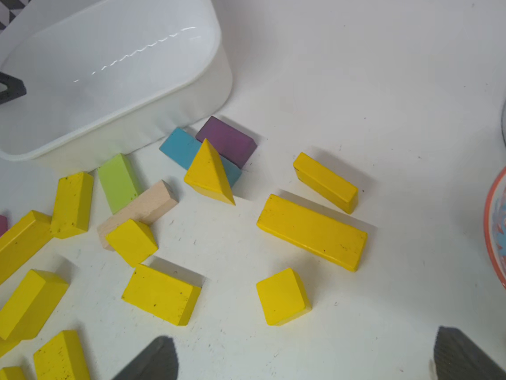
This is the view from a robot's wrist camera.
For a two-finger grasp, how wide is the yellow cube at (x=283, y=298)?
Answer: 34 millimetres
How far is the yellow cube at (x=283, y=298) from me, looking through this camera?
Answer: 220 millimetres
